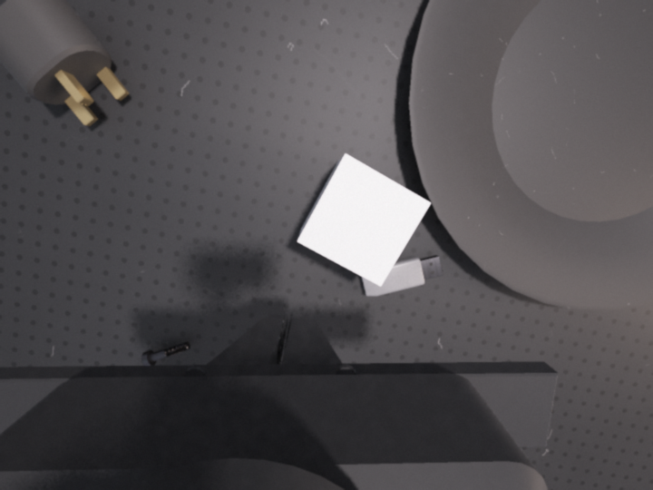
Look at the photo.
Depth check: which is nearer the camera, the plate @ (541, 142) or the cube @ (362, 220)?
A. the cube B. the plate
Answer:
A. the cube
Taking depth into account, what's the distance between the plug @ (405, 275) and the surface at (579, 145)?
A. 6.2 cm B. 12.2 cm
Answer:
B. 12.2 cm
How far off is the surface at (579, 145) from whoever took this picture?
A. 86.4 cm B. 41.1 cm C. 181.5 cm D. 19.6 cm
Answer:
D. 19.6 cm
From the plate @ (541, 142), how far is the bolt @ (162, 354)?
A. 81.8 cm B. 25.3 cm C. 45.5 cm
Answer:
B. 25.3 cm
